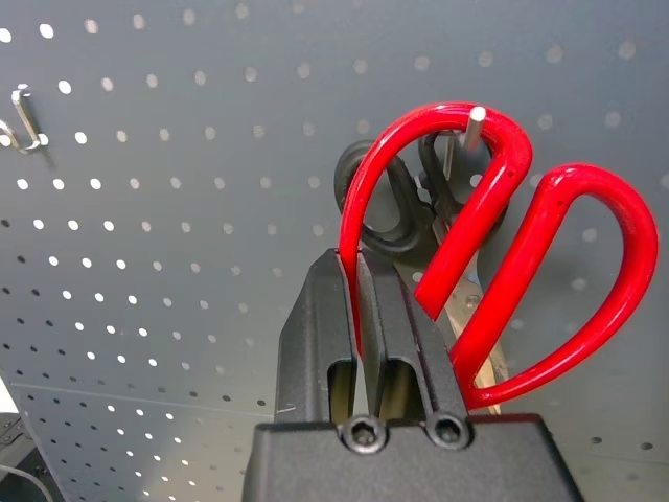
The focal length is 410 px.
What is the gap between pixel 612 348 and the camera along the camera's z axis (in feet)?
0.594

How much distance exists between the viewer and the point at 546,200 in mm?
113

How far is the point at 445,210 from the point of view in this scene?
0.512 ft

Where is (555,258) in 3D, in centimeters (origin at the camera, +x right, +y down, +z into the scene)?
(9.3, 0.2, 17.2)

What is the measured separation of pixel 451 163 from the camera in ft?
0.523

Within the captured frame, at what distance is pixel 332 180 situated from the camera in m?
0.173

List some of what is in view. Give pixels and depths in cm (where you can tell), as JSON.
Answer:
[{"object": "red-handled metal scissors", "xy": [475, 225], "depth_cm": 11.6}, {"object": "silver metal hook", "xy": [475, 124]}]

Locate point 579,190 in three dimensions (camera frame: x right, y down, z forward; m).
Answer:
(0.067, -0.017, 0.112)

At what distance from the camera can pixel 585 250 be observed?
0.550ft

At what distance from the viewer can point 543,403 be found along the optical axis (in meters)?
0.201

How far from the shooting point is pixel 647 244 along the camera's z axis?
11.0cm
